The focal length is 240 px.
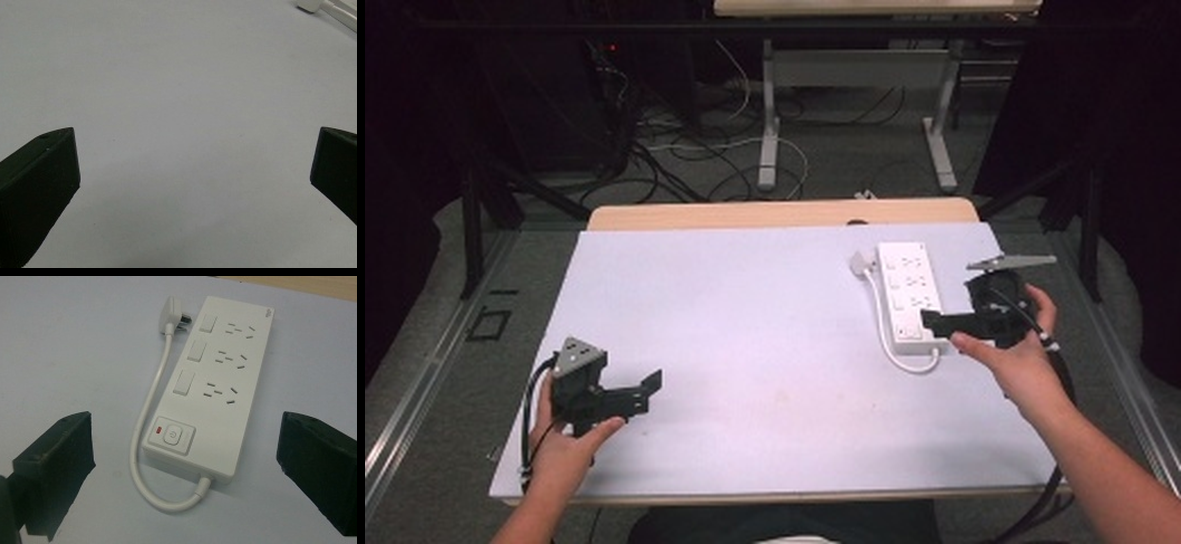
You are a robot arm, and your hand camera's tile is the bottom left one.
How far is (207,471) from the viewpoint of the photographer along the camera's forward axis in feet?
0.695

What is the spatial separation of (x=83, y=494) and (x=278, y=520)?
6.90 inches

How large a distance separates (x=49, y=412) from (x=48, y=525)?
22.4cm

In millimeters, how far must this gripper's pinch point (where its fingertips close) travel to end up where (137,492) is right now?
135

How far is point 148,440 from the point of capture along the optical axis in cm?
21.8

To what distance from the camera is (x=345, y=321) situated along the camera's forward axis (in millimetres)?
321

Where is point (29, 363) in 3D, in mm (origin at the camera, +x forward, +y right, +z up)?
(293, -188, 59)

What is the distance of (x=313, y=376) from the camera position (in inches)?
11.11

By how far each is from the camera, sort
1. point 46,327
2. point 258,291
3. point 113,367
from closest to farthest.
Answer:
point 113,367 < point 46,327 < point 258,291

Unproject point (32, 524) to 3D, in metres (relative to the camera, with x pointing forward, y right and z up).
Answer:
(0.066, -0.041, -0.032)

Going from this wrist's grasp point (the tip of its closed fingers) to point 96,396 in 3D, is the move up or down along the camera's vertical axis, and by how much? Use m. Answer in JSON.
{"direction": "up", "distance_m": 0.022}

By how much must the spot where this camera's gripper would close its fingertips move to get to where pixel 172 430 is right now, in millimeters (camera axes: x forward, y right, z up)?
(109, -7, -12)

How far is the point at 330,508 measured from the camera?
0.077 metres

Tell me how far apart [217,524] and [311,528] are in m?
0.079

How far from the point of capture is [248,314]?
29.2 cm

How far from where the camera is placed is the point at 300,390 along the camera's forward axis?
27.4 centimetres

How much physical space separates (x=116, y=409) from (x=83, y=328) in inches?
5.40

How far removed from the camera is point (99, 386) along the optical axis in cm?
27.6

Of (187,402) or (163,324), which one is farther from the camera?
(163,324)

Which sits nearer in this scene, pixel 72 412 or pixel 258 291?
pixel 72 412

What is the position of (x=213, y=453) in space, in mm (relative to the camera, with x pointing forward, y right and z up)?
(215, 30, -38)

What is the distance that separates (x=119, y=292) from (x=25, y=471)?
1.156ft

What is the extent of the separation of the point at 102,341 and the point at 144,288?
0.114 m

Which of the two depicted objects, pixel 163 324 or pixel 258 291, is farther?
pixel 258 291

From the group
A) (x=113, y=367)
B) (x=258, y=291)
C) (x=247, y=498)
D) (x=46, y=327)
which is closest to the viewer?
(x=247, y=498)

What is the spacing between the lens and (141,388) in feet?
0.903

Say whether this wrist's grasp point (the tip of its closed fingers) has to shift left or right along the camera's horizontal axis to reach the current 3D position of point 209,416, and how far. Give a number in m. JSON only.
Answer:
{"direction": "right", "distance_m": 0.027}
